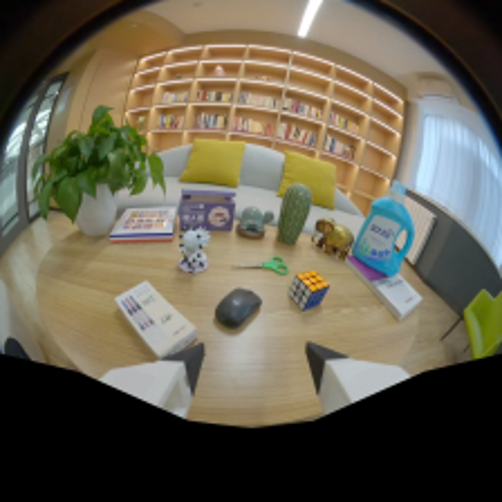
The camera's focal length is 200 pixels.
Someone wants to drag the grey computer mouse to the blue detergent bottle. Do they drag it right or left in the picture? Right.
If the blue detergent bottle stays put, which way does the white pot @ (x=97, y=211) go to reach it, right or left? Right.
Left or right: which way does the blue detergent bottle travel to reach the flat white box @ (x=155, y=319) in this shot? Left.
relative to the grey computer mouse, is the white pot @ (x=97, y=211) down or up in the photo Up.
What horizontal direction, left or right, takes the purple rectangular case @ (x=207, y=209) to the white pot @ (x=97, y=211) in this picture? Left.
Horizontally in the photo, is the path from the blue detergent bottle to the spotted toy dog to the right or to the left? Left.
